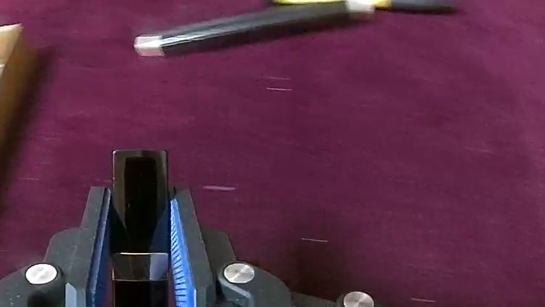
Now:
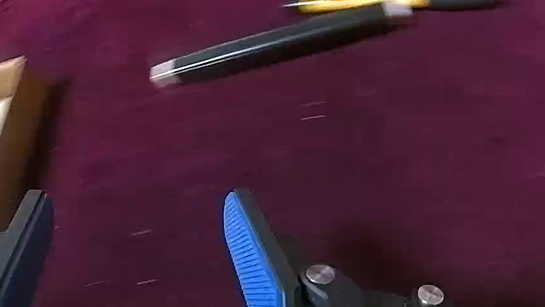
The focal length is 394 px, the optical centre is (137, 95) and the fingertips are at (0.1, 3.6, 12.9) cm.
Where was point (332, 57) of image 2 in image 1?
[299, 42]
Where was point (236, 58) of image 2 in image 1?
[214, 36]
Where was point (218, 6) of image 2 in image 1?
out of view
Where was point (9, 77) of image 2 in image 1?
[3, 42]
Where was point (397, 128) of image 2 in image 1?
[350, 106]
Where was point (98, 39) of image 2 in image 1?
[86, 15]
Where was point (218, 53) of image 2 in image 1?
[199, 30]
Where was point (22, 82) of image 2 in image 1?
[15, 47]
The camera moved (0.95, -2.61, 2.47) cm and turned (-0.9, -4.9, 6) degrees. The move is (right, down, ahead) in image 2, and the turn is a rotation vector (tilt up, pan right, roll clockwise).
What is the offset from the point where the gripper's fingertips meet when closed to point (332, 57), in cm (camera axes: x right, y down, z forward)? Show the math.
Same point in image 1: (299, 42)
Lens distortion: large, but it mostly cancels out here
With the camera's turn undone = (299, 42) rotated by (0.9, 4.9, -6) degrees = (333, 14)
Shift in y = 14 − 57 = -43 px
Pixels from centre = 14 − 95 = -81 px
Depth = (focal length × move down − pixels from centre × move ahead) / shift = (394 × (-2.61) − (-81) × 2.47) / (-43) = (-1028.34 − (-200.07)) / (-43) = -828.27 / (-43) = 19.3 cm
Right of the camera ≈ 10.5 cm
Down from the camera ≈ -2.0 cm
Offset = (right, down, depth) − fingertips = (10.5, -2.0, 19.3) − (0.1, 3.6, 12.9) = (10.4, -5.6, 6.4) cm
Between the fingers? no
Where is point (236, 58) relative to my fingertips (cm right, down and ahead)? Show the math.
Same point in image 1: (214, 36)
Lens distortion: small
With the camera's turn undone = (214, 36) rotated by (0.9, 4.9, -6) degrees = (243, 19)
Shift in y = 19 − 58 = -39 px
Pixels from centre = 19 − 95 = -76 px
Depth = (focal length × move down − pixels from centre × move ahead) / shift = (394 × (-2.61) − (-76) × 2.47) / (-39) = (-1028.34 − (-187.72)) / (-39) = -840.62 / (-39) = 21.6 cm
Right of the camera ≈ 5.6 cm
Down from the camera ≈ -2.1 cm
Offset = (right, down, depth) − fingertips = (5.6, -2.1, 21.6) − (0.1, 3.6, 12.9) = (5.5, -5.7, 8.7) cm
Between the fingers? no
